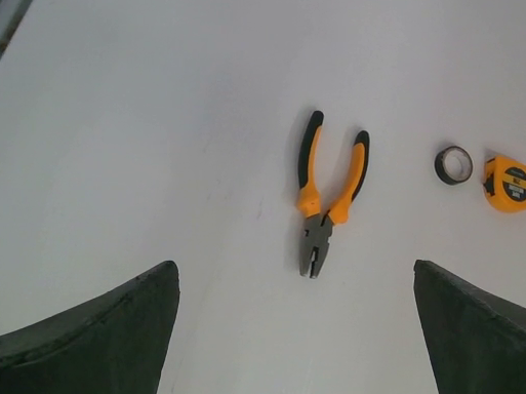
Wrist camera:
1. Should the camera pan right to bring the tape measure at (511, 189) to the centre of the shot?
Yes
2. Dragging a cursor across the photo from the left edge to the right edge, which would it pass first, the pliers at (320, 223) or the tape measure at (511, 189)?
The pliers
